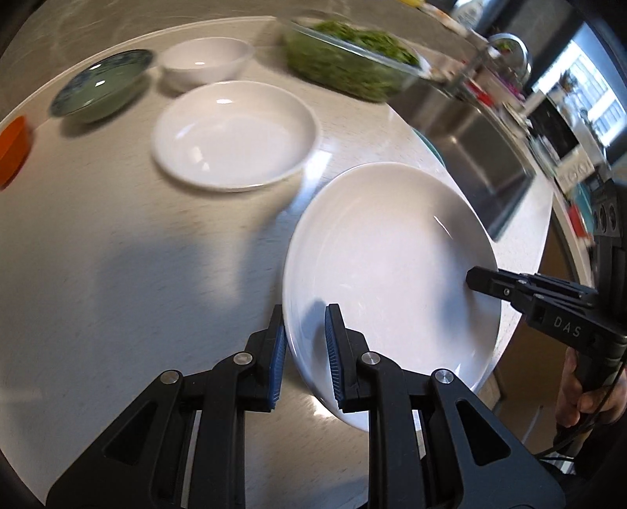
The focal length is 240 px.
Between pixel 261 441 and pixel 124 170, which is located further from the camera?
pixel 124 170

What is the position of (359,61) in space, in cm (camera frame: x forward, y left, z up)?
(21.6, -6.1, 22.7)

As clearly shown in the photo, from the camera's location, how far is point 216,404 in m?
0.054

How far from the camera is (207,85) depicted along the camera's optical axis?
19.4cm

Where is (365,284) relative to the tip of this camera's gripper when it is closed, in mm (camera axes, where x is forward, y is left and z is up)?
(7, -33, 16)

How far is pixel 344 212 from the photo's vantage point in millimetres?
137

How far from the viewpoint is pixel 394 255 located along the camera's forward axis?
14.9 centimetres

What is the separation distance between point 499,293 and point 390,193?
0.107 m

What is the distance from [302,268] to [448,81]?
31.49 inches

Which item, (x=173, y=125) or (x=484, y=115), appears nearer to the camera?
(x=173, y=125)

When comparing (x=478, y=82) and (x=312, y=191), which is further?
(x=478, y=82)

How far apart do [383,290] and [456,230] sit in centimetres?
8.1

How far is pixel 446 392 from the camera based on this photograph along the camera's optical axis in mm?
57

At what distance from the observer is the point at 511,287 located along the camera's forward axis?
0.401ft

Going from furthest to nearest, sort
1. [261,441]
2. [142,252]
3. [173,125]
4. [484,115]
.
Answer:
[484,115], [173,125], [142,252], [261,441]

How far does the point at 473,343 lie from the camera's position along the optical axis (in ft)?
0.466

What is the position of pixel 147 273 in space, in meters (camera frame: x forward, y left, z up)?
(0.143, 0.114, -0.015)

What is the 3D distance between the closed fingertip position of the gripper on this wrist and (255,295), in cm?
4.6

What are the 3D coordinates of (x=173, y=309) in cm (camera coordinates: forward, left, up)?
(14.0, 9.0, -3.8)

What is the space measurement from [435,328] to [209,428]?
0.494ft

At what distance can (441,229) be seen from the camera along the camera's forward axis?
0.160m

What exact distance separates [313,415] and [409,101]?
696mm

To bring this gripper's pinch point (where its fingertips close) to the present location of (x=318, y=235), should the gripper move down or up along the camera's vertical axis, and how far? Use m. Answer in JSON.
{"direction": "up", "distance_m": 0.044}

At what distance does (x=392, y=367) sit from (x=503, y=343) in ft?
0.808

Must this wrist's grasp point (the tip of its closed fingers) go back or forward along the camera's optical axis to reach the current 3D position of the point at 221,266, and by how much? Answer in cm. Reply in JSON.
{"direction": "forward", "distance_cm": 2.8}

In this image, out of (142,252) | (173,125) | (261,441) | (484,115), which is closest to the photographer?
(261,441)

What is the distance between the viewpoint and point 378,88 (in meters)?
0.257
